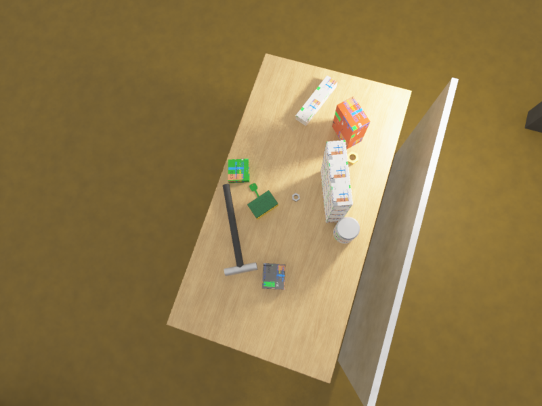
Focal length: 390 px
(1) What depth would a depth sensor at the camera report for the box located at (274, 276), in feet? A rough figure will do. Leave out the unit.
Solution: 4
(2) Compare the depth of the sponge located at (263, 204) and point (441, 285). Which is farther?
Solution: point (441, 285)
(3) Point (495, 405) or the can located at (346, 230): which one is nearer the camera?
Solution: can located at (346, 230)
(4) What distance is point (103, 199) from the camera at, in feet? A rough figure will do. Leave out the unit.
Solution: 7
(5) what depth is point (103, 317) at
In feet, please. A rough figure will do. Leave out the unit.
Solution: 6
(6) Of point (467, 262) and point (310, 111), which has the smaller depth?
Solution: point (310, 111)
